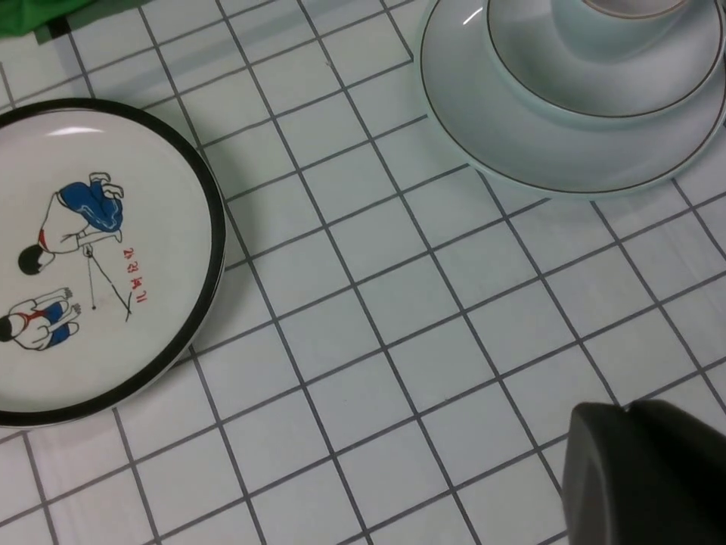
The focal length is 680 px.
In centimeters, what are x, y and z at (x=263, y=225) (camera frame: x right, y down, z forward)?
(-5.8, -2.8, 39.6)

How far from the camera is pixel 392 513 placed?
0.338 m

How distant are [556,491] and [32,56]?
41.1 centimetres

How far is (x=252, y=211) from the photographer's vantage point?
1.311 ft

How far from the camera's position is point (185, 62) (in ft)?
1.439

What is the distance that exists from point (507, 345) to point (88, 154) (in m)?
0.265

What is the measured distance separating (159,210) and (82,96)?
0.105 meters

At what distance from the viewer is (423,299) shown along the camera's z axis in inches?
14.83

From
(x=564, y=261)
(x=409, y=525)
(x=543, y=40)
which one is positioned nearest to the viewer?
(x=409, y=525)

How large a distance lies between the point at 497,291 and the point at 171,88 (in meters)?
0.238

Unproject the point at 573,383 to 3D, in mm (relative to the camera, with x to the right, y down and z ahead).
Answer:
(110, 58, 357)

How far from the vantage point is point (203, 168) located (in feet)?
1.258

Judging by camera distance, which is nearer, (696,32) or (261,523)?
(261,523)

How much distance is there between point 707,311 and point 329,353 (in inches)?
8.02

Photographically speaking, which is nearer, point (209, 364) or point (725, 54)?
point (209, 364)

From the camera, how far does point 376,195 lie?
0.401 m

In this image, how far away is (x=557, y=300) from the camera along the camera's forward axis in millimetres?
374

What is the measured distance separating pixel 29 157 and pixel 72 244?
0.064m

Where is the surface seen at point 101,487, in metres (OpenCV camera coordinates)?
(-0.133, 0.109, 0.347)

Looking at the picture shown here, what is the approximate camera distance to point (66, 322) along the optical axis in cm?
37.3

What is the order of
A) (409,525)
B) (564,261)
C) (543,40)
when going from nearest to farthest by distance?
(409,525) → (564,261) → (543,40)

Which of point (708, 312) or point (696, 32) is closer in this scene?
point (708, 312)

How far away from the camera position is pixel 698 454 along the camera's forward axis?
0.321 ft
